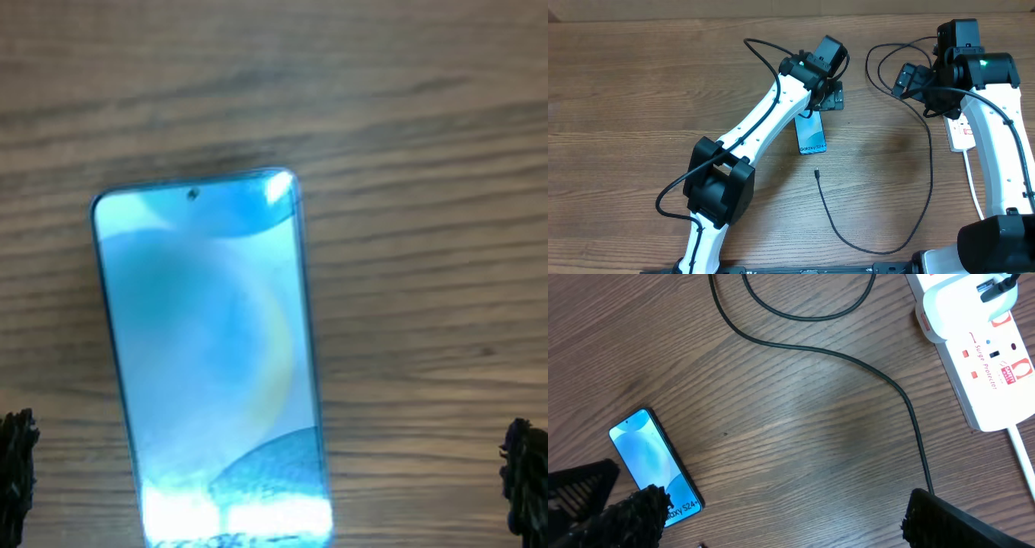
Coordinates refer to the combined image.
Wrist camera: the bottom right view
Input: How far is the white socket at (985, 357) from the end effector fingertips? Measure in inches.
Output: 9.9 inches
